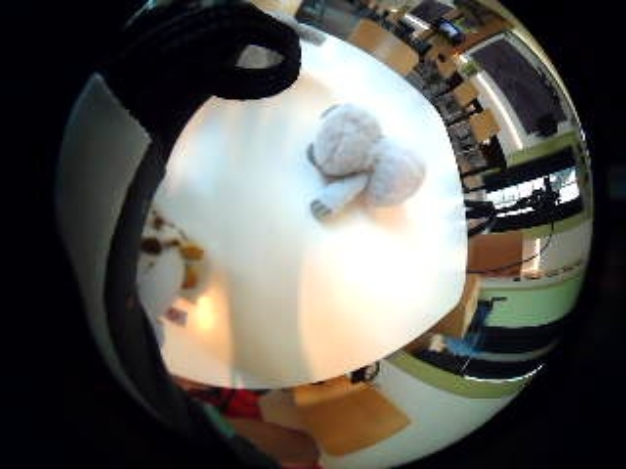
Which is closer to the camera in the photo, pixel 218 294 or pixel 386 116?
pixel 218 294

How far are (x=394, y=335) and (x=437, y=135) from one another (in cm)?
56.0

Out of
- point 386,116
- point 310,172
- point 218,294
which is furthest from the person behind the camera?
point 386,116

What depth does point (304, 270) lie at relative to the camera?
16.8cm

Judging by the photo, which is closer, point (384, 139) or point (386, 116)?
point (384, 139)

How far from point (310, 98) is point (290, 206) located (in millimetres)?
183

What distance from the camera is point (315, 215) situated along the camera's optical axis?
17.7 cm

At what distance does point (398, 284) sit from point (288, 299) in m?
0.18

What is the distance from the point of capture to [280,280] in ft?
0.52

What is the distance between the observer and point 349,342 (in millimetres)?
179

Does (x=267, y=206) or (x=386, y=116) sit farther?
(x=386, y=116)

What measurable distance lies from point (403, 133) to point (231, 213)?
36.1cm

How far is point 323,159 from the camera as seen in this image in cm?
16.1

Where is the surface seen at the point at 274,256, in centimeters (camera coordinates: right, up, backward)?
(-4.8, -3.5, -15.8)

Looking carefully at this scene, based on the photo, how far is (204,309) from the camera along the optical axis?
4.84 inches

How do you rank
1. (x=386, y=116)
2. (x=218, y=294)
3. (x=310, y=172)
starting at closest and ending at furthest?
(x=218, y=294)
(x=310, y=172)
(x=386, y=116)

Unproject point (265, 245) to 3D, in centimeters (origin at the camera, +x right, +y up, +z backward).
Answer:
(-5.8, -2.2, -15.5)

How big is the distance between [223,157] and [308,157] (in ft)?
0.34

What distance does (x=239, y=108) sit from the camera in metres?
0.15

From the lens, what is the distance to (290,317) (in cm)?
15.7

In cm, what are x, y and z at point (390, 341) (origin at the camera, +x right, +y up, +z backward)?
(13.2, -21.2, -20.7)

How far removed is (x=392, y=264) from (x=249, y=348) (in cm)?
23.5

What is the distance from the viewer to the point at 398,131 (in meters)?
0.26
